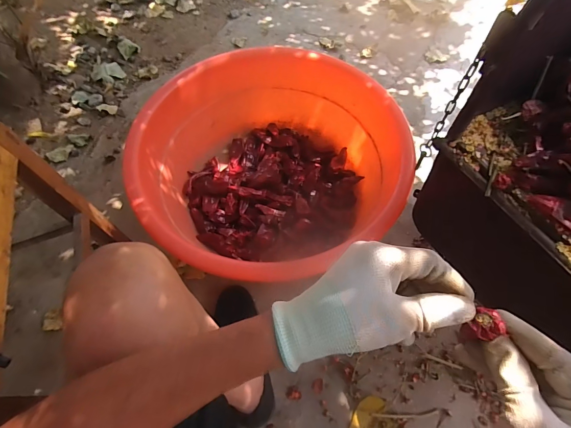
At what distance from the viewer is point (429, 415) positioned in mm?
651

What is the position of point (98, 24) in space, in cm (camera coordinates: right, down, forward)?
(-67.4, -68.1, 116.7)

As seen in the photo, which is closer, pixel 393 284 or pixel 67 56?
pixel 393 284

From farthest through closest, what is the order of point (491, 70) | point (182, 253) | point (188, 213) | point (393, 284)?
1. point (188, 213)
2. point (182, 253)
3. point (491, 70)
4. point (393, 284)

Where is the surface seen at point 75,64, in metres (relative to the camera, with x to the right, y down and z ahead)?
(-0.696, -0.497, 1.076)

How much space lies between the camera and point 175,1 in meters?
1.240

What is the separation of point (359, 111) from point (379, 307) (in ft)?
2.182

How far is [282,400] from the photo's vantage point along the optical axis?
0.662 metres

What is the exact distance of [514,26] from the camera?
0.342m

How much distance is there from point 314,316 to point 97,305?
190 mm

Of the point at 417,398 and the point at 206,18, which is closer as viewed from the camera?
the point at 417,398

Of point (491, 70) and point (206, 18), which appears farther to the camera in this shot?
point (206, 18)

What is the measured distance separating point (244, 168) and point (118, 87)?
1.767ft

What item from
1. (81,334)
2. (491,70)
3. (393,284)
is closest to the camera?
(393,284)

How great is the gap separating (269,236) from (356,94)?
395 mm

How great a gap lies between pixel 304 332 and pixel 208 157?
0.745 m

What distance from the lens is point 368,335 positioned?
0.217m

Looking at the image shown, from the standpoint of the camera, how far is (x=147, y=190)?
636 mm

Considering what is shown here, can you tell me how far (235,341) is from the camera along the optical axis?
0.231 meters

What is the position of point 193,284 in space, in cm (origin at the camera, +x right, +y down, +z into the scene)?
(-21.5, 16.5, 75.7)

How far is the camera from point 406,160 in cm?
64.4

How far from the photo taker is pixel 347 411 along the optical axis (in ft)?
2.155

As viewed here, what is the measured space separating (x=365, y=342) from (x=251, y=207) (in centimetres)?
60.0
